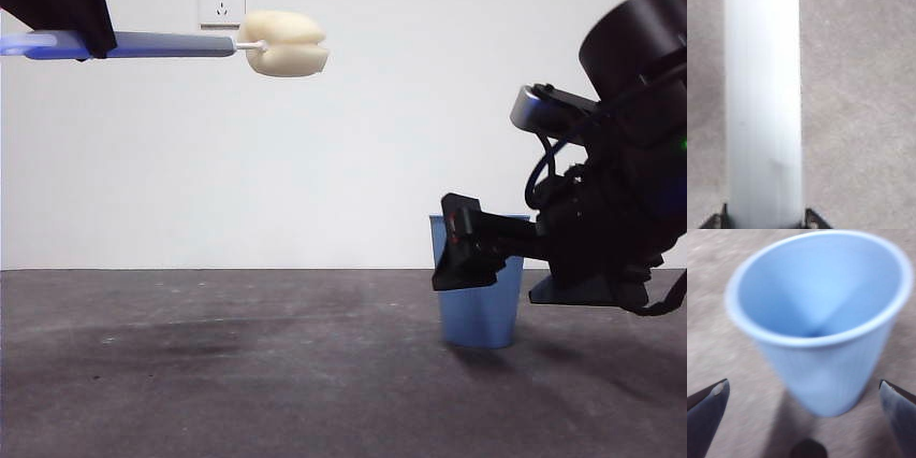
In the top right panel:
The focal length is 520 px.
Checking: how far is the brush handle at (760,53) from my camera right now? In mm, please.
I'd estimate 116 millimetres.
What is the Euclidean distance between the brush handle at (760,53) and the spot at (771,29)? In mm, please.
About 6 millimetres, straight-line.
I'm trying to figure out how much farther back the spot at (853,213) is than the spot at (766,222). Any idea? In mm, please.
Approximately 218 millimetres.
